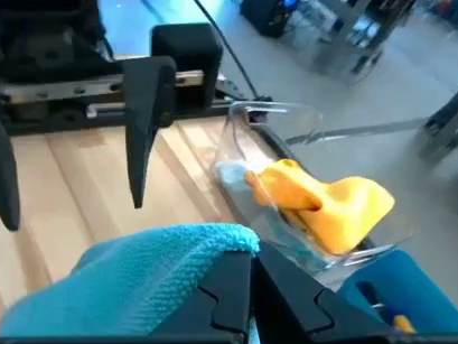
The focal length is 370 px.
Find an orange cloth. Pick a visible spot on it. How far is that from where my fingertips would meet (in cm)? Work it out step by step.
Where the fingertips would meet: at (257, 261), depth ≈ 10.9 cm
Orange cloth: at (337, 208), depth ≈ 40.8 cm
Forward = object depth − fingertip depth = 40.8 − 10.9 = 29.9 cm
Right of the fingertips ≈ 11.8 cm
Down from the fingertips ≈ -0.8 cm
Distance = √(forward² + right² + down²) = √(29.9² + 11.8² + (-0.8)²) = 32.2 cm
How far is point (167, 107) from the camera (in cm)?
22.0
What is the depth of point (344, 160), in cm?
239.9
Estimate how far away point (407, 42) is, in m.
4.769
